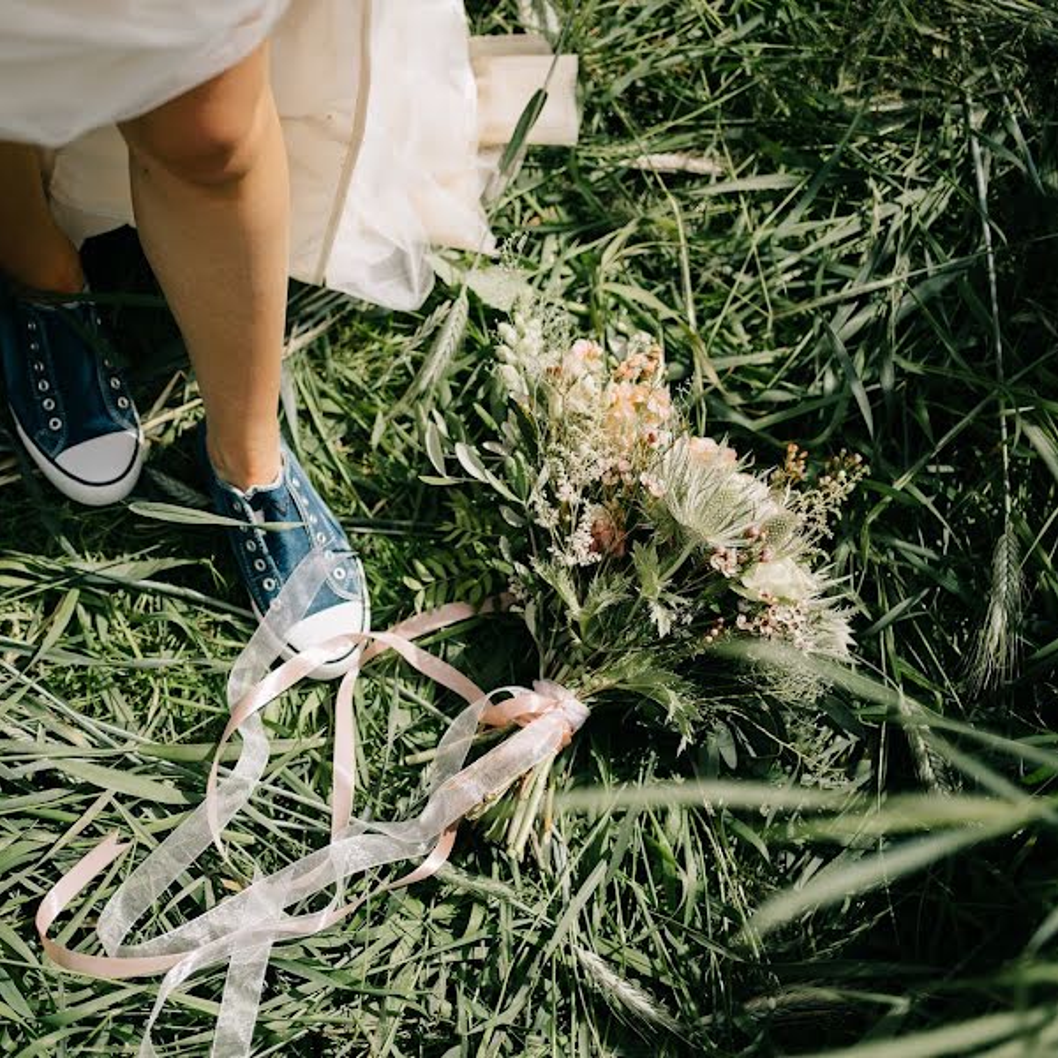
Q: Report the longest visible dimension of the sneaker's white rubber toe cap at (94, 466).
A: 89 millimeters
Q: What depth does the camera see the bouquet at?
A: 1085 millimeters
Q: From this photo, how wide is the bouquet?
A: 355 millimeters
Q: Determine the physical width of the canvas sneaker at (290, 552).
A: 89 millimeters
